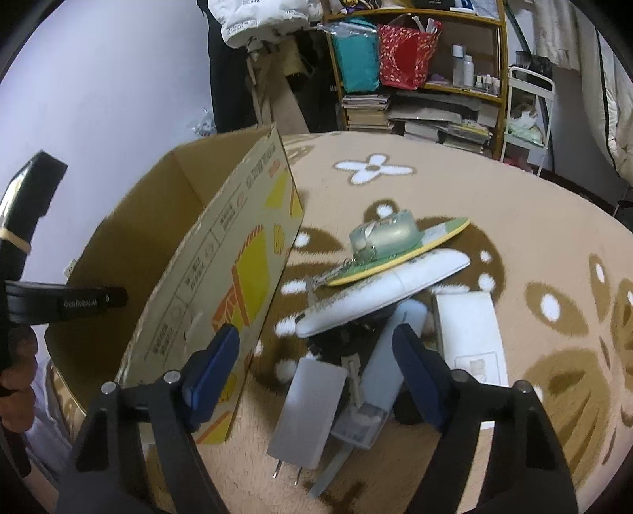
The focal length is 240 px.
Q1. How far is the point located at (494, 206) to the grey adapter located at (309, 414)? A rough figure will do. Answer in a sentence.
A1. Measured point to point, the point located at (494, 206) and the grey adapter located at (309, 414) are 29 cm apart.

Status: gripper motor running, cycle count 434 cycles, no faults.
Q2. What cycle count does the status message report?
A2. 434 cycles

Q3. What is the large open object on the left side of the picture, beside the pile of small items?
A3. A cardboard box

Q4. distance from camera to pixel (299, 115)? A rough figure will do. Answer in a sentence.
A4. Relative to the camera, pixel (299, 115) sits at a depth of 92 cm.

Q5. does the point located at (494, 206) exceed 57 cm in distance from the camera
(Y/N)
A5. N

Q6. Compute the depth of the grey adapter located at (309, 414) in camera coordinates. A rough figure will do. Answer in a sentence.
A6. The camera is separated from the grey adapter located at (309, 414) by 11 cm.

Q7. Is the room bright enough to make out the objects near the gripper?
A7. Yes, the scene is lit well enough to see them clearly.

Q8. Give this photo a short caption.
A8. Gripper over a pile of small electronics

